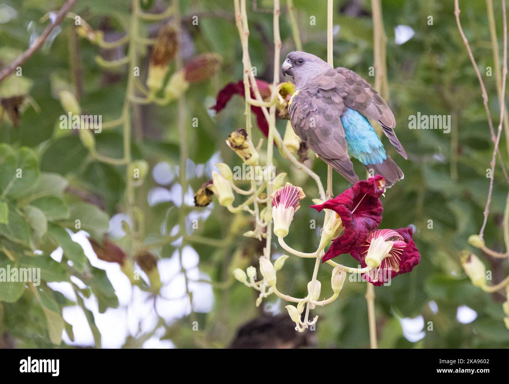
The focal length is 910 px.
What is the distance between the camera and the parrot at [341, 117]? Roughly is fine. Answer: The camera is 113 centimeters from the parrot at [341, 117].
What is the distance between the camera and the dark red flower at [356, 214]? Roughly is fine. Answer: The camera is 104 centimeters from the dark red flower at [356, 214].
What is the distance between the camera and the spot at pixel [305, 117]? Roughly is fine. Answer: The camera is 110 centimeters from the spot at pixel [305, 117].
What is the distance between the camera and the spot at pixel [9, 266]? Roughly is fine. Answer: The camera is 151 centimeters from the spot at pixel [9, 266].
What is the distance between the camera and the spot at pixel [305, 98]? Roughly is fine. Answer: The camera is 112 centimeters from the spot at pixel [305, 98].
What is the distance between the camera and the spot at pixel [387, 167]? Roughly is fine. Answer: The camera is 111 centimeters from the spot at pixel [387, 167].
